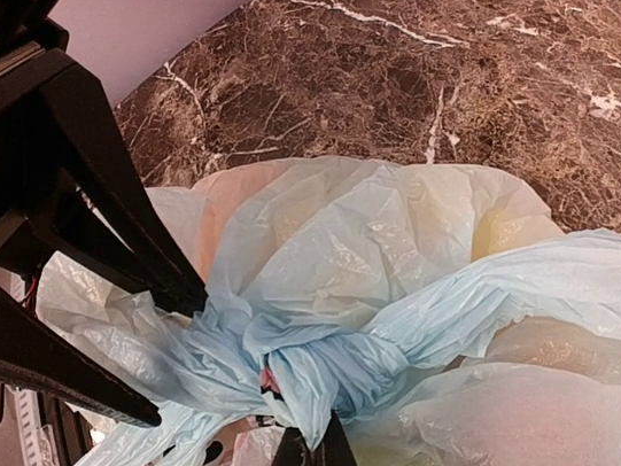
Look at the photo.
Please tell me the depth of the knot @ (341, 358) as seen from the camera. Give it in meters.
0.096 m

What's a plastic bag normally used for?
Holding and carrying things such as shopping.

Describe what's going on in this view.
A thin, translucent plastic bag is tied shut and sits on a brown marbled surface with pale veins. Black gripper fingers reach in from the left, close to the tied part. Blurry orange and yellow colours show through the plastic, but the contents aren't clear.

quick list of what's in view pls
tied plastic bag, black gripper fingers, brown marbled surface

